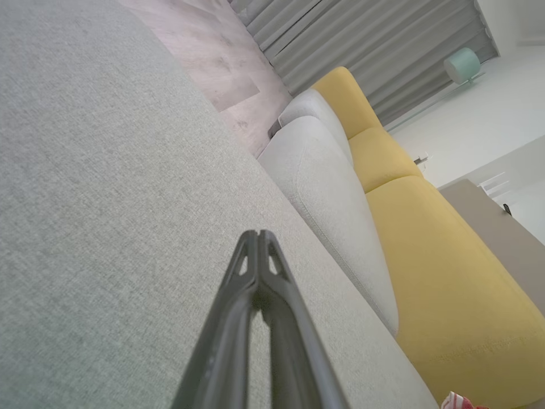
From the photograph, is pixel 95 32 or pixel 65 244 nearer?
pixel 65 244

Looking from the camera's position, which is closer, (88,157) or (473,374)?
(88,157)

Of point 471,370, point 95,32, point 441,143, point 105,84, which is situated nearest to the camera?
point 105,84

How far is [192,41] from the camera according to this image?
60.52 inches

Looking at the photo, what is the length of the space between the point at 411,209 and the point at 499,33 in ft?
9.60

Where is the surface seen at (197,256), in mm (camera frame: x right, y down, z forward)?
(-53, 37, 192)

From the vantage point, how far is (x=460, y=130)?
2.26 m

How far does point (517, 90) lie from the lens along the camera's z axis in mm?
2215

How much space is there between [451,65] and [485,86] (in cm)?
36.2

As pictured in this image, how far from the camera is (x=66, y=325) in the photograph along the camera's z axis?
0.11m

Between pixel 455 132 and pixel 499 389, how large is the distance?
207.8cm

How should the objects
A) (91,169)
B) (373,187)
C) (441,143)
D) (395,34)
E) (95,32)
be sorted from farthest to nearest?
(395,34) > (441,143) > (373,187) > (95,32) > (91,169)

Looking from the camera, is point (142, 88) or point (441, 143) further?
point (441, 143)

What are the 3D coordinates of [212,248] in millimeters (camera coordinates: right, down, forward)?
(-46, 34, 209)

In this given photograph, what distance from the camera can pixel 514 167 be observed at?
1706mm

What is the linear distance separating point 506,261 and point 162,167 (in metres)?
1.45

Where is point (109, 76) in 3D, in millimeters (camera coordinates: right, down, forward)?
(-133, -104, 220)

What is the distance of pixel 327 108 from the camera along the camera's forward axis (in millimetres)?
2259

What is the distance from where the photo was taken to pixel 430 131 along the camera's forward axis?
102.02 inches

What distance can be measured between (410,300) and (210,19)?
2277 mm

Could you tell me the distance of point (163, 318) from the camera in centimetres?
14.8

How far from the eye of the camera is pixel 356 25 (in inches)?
121.40

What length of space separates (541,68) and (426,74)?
1.11 meters
